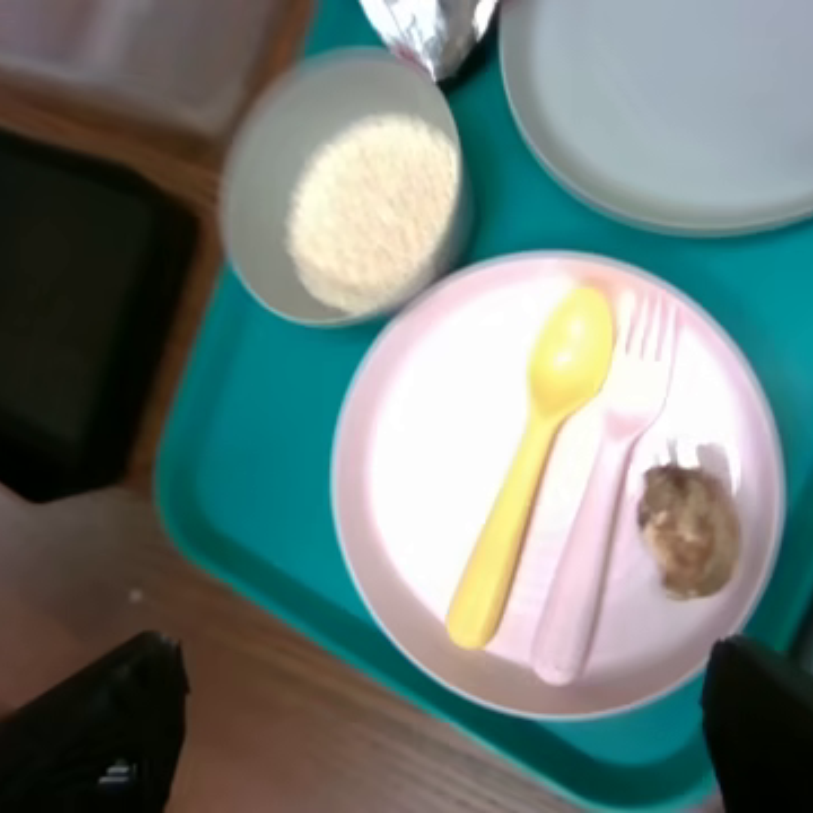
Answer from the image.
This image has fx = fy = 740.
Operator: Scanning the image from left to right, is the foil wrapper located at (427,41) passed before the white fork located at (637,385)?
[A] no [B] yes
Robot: [B] yes
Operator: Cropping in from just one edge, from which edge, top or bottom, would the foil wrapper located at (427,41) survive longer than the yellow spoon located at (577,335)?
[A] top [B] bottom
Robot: [B] bottom
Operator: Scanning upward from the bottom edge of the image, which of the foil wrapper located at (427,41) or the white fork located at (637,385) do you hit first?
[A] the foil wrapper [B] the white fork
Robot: [B] the white fork
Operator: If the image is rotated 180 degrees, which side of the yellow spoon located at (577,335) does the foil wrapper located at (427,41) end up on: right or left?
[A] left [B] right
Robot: [B] right
